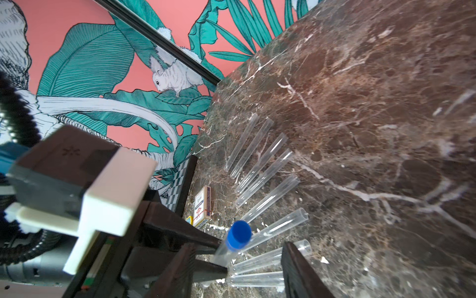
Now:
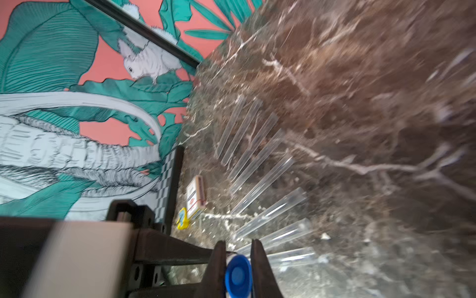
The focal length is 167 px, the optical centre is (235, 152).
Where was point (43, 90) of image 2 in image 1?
[82, 95]
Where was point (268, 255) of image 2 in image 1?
[267, 273]
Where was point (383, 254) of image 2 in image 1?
[381, 285]
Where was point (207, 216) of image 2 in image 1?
[211, 227]
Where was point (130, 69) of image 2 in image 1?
[157, 82]
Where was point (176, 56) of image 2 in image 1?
[199, 74]
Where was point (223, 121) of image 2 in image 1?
[235, 136]
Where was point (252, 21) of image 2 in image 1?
[270, 48]
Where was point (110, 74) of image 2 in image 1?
[139, 85]
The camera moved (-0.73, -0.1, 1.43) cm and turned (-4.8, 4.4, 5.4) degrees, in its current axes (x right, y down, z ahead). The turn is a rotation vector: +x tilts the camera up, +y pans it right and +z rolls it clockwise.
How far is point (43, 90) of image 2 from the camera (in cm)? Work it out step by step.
Same point in image 1: (82, 95)
Lens distortion: small
With the camera's turn undone = (82, 95) rotated by (4.8, -4.4, -5.4) degrees = (45, 91)
Shift in x = 45 - 43 = 2 px, too small to triangulate
Depth by eye ≈ 50.2 cm
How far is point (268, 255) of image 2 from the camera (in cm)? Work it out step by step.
Same point in image 1: (267, 273)
Lens distortion: small, but non-square pixels can throw off triangulation
Depth by eye ≈ 23.1 cm
